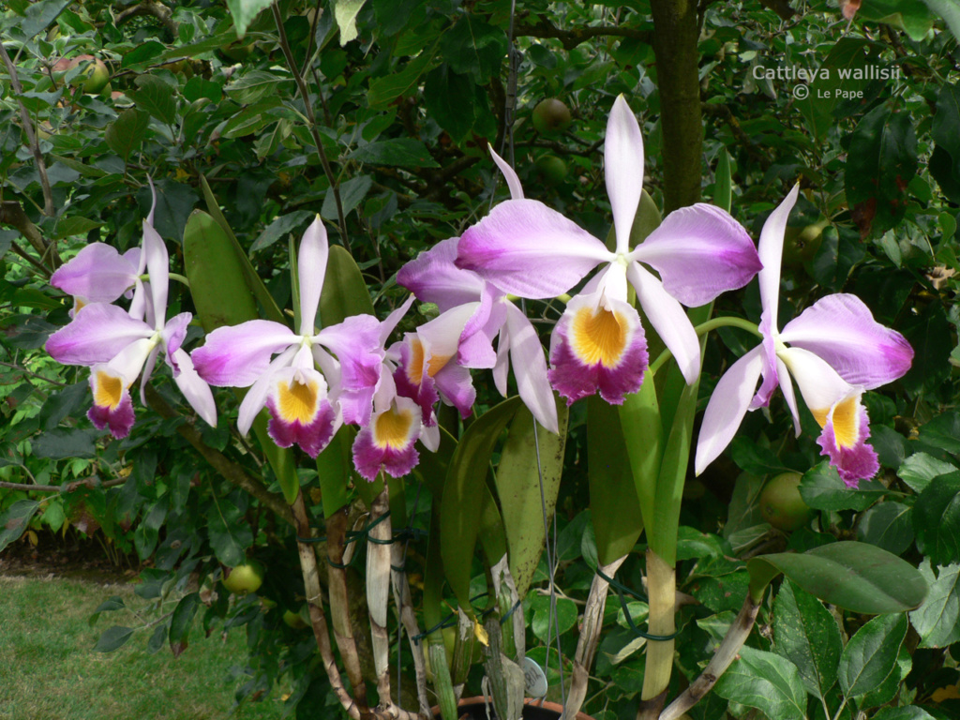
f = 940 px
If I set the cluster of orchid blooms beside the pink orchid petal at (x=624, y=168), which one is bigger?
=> The cluster of orchid blooms.
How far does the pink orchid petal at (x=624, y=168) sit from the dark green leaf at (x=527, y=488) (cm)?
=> About 21.9 cm.
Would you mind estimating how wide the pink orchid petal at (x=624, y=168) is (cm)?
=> About 1.9 cm.
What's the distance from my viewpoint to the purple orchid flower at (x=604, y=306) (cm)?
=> About 47.3 cm.
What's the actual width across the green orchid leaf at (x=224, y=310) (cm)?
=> About 4.4 cm.
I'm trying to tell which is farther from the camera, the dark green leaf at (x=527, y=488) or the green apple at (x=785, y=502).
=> The green apple.
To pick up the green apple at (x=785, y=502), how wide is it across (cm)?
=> About 4.9 cm.
